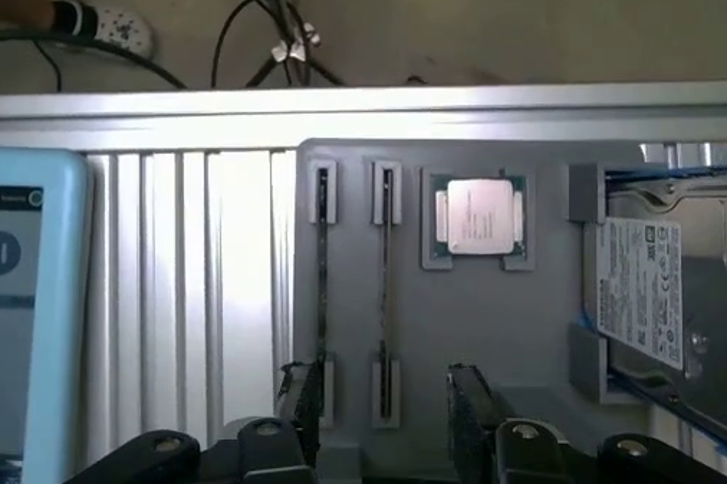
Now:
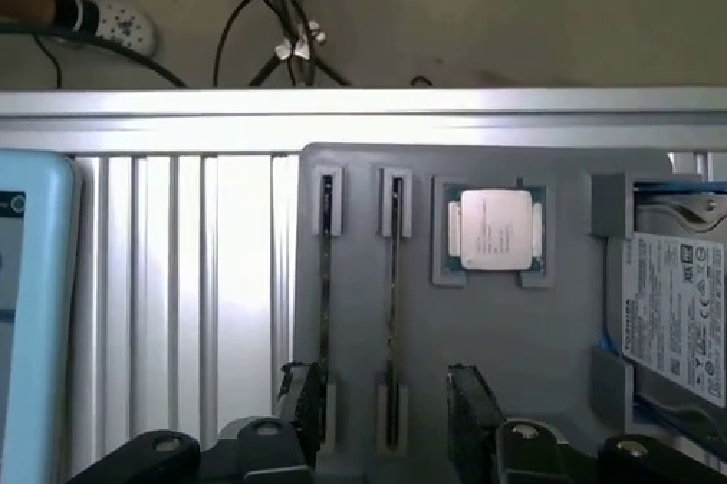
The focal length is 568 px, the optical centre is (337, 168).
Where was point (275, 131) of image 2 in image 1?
[273, 128]
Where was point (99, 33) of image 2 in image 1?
[98, 37]
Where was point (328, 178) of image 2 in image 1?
[323, 171]
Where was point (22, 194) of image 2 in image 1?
[39, 189]
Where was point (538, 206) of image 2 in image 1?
[518, 194]
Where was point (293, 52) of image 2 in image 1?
[289, 54]
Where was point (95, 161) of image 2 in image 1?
[105, 158]
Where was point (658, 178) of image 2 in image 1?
[628, 167]
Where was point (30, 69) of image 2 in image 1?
[30, 73]
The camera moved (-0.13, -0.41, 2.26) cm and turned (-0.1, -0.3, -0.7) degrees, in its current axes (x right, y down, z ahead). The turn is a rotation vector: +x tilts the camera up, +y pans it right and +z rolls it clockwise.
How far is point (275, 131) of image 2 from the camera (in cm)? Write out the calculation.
Match in image 1: (273, 128)
Lens distortion: small
Corrected for the turn = (273, 128) rotated by (0.1, 0.3, 0.7) degrees = (277, 126)
Parallax in y = 126 - 131 = -5 px, too small to triangulate
Depth ≈ 32.2 cm
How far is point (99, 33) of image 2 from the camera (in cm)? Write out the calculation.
Match in image 1: (98, 37)
Lens distortion: small
Corrected for the turn = (98, 37) rotated by (0.1, 0.3, 0.7) degrees = (103, 33)
Parallax in x = 103 - 99 = 4 px, too small to triangulate
Depth ≈ 113.7 cm
